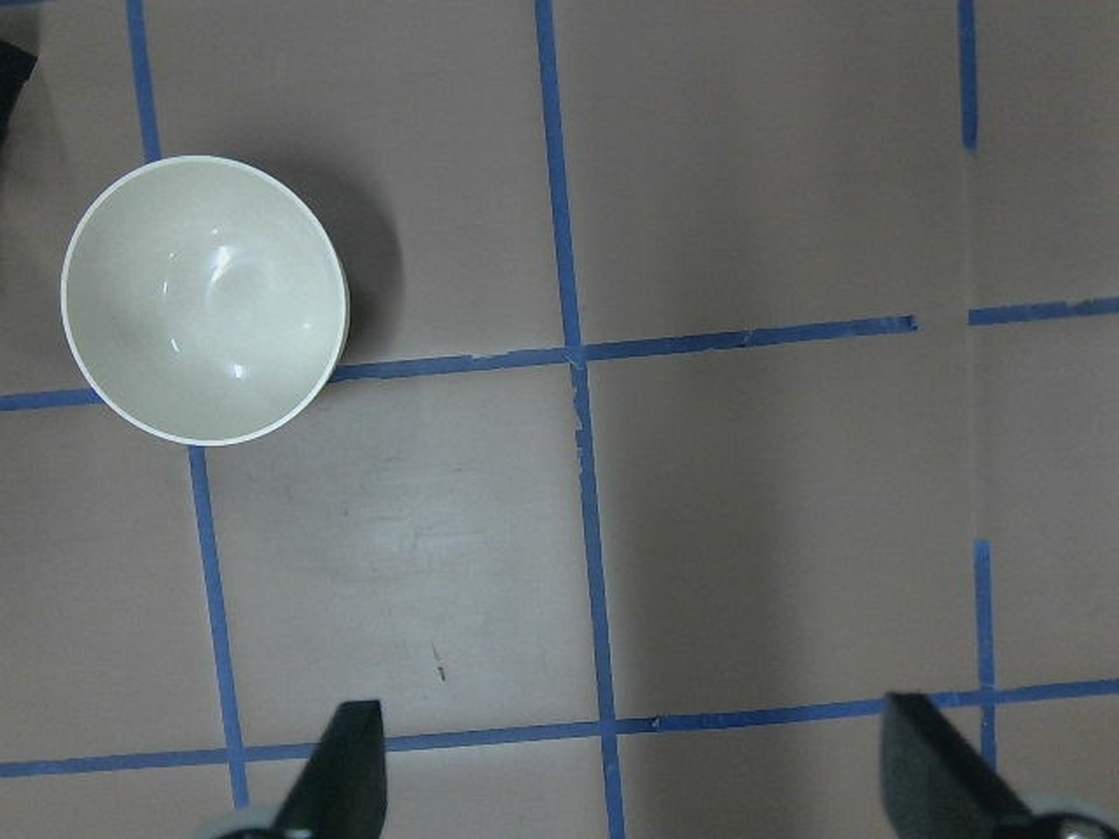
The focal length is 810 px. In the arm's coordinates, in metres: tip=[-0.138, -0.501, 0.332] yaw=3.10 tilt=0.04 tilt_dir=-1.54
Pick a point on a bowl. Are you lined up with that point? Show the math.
Bowl: pixel (207, 301)
Going straight down, the gripper lands at: (590, 473)
Gap right in the picture ≈ -0.233 m
Gap up in the picture ≈ 0.109 m
Picture right, in the arm's axes = (cos(yaw), sin(yaw)) = (cos(3.10), sin(3.10)) = (-0.999, 0.042)
Picture up, in the arm's axes = (-sin(yaw), cos(yaw)) = (-0.042, -0.999)
Move = gap right * picture right + gap up * picture up = -0.233 * (-0.999, 0.042) + 0.109 * (-0.042, -0.999) = (0.228, -0.119) m
New position = tip + move = (-0.138, -0.501) + (0.228, -0.119) = (0.090, -0.620) m
Distance to move = sqrt(0.228^2 + (-0.119)^2) = 0.257 m
Lined up (within 0.02 m)? 0.257 >= 0.02, so no
